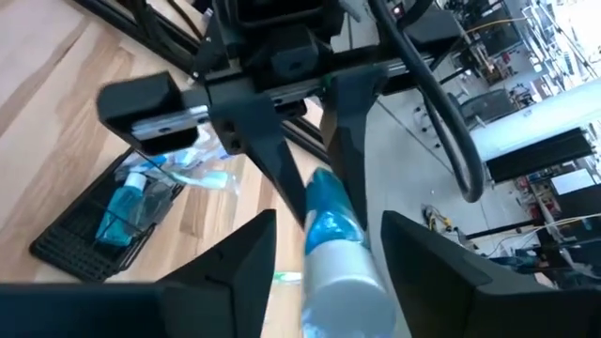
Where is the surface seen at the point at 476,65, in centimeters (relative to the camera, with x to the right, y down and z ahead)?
(260.7, -155.3, 448.1)

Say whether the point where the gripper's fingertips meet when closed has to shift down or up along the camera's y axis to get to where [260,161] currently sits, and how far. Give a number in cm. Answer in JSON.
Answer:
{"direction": "up", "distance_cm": 2.2}

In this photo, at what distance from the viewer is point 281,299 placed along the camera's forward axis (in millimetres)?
522

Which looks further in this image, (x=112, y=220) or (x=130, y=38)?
(x=130, y=38)

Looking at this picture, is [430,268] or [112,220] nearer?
[430,268]

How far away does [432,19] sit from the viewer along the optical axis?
0.512ft

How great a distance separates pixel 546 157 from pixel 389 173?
10.296 ft

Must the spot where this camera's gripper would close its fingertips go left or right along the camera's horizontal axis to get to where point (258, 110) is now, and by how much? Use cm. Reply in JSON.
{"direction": "left", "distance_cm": 3.0}

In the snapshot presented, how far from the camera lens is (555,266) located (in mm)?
2706

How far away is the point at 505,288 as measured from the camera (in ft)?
0.18

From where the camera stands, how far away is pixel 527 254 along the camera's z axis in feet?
9.66

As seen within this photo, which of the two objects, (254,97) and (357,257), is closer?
(357,257)

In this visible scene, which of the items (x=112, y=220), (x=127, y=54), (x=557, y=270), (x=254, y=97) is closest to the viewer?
(x=254, y=97)

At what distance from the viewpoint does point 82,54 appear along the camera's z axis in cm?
43.3

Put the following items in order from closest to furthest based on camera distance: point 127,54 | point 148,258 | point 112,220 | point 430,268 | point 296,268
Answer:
point 430,268
point 112,220
point 148,258
point 127,54
point 296,268

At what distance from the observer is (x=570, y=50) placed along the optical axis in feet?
13.90

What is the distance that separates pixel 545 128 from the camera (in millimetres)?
4451

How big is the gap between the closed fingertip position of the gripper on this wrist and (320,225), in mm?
12

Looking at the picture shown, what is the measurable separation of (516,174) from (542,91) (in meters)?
1.29

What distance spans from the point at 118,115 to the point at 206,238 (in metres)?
0.36

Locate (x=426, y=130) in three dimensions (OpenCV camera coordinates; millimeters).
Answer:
(1893, -602, 4558)

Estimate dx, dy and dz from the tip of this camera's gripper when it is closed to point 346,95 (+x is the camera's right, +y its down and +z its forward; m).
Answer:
(0.012, -0.055, 0.038)

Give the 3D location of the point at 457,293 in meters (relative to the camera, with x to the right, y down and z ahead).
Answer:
(0.032, 0.025, 0.062)

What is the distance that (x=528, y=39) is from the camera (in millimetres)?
4357

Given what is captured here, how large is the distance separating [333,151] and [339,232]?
7.7 cm

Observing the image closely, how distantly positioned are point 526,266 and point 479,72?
298.3 cm

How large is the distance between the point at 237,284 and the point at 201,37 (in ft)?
2.11
